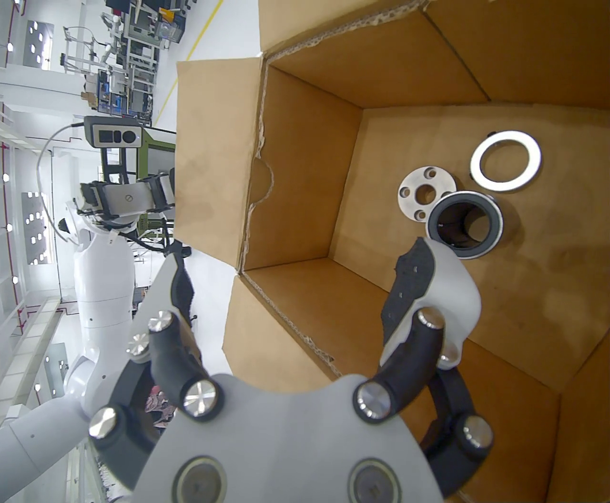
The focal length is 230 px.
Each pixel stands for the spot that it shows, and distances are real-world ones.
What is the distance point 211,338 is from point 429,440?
298.2 centimetres

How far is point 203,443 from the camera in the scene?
48 mm

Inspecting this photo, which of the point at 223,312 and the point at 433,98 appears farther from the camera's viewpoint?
the point at 223,312

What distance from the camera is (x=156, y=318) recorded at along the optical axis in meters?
0.078

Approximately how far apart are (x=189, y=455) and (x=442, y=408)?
74 mm

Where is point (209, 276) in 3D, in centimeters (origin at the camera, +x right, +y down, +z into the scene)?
(-97.8, 41.6, 265.9)

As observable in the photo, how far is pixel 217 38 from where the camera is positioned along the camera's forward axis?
2318 mm

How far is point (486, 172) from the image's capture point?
0.593 feet

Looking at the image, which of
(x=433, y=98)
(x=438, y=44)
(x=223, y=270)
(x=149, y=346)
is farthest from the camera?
(x=223, y=270)

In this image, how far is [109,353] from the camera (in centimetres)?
38.0

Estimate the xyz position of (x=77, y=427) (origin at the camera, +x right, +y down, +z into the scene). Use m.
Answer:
(-0.344, 0.301, 0.325)

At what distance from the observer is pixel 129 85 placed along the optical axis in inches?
168.99

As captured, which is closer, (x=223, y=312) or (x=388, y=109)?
(x=388, y=109)

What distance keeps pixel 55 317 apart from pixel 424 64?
733.1 centimetres

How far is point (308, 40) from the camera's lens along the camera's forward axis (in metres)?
0.150

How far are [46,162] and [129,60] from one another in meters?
2.855

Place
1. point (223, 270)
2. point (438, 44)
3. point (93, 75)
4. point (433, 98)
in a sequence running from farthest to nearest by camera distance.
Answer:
point (93, 75), point (223, 270), point (433, 98), point (438, 44)

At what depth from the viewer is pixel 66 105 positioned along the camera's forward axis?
4075 millimetres

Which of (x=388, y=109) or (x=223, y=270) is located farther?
(x=223, y=270)

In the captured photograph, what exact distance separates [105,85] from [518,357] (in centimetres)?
640.3

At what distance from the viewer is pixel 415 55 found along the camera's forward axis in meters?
0.132

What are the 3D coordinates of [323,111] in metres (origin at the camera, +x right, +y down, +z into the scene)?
(0.033, -0.142, 0.243)

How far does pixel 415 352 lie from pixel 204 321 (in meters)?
3.158
